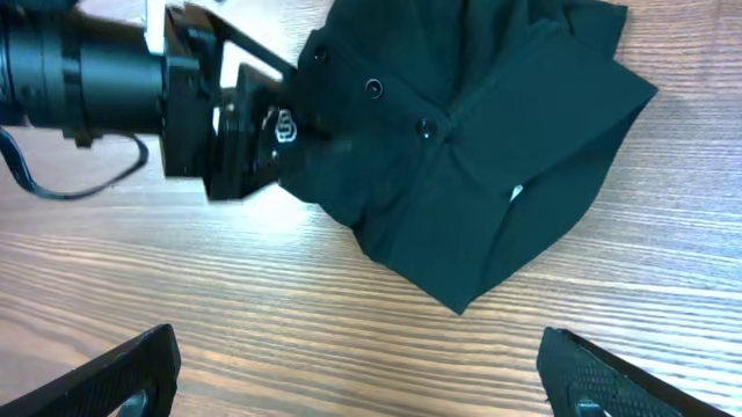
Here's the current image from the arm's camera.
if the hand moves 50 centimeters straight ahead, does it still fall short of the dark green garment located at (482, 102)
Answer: no
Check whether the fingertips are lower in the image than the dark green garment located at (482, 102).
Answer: Yes.
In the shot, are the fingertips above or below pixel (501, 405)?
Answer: The fingertips appear above pixel (501, 405) in the shot.
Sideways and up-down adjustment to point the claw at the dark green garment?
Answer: The move is 7.8 centimeters to the right and 3.0 centimeters up.
